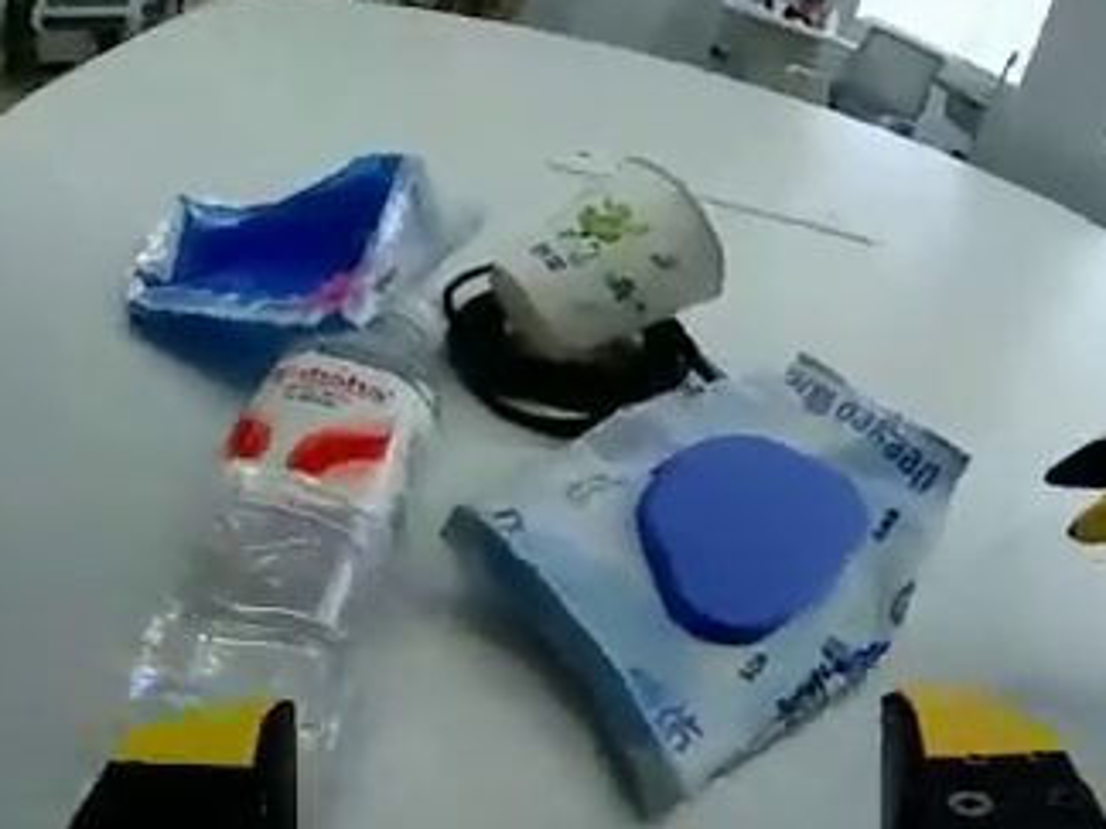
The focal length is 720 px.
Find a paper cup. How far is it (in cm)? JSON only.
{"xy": [622, 257], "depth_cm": 27.8}
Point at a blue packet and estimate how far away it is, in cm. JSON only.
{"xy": [684, 704], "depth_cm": 18.7}
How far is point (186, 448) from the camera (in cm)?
22.1
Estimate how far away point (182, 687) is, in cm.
13.4
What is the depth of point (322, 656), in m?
0.143
